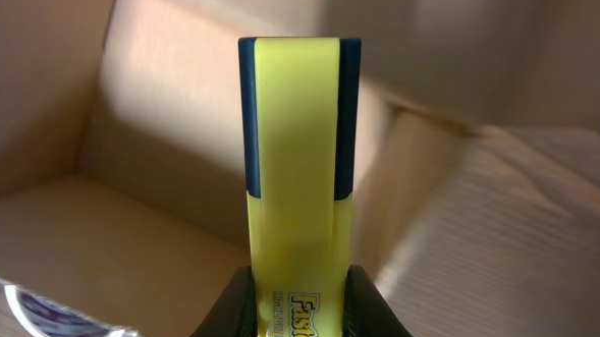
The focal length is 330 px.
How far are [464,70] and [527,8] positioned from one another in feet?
0.139

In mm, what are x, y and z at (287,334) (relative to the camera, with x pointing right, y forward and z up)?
(-3, 81, -41)

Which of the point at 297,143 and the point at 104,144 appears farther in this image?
the point at 104,144

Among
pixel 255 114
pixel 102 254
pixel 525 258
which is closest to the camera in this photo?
pixel 255 114

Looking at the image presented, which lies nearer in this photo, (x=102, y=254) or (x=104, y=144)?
(x=102, y=254)

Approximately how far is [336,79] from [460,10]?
0.156m

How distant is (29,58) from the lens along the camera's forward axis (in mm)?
145

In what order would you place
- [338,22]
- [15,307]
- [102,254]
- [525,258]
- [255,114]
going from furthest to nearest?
1. [15,307]
2. [525,258]
3. [338,22]
4. [102,254]
5. [255,114]

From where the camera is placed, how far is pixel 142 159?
0.219 metres

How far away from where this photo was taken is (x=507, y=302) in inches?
8.94

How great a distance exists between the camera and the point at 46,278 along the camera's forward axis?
0.138 m

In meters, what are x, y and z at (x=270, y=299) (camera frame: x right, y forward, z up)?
(-0.007, 0.079, -0.032)

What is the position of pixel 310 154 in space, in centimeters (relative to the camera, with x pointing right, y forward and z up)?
(0.2, 7.0, 0.3)

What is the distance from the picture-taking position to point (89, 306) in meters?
0.135

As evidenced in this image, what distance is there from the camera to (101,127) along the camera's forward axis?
21.5 cm

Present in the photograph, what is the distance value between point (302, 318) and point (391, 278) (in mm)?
168

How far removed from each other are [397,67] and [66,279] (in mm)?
197

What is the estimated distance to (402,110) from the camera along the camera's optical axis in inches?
7.81

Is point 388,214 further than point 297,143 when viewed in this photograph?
Yes

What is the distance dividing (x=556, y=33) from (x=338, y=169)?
18.4 centimetres

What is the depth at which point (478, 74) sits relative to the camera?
0.618 feet

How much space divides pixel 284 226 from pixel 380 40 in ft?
0.496

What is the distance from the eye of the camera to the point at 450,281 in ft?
0.743
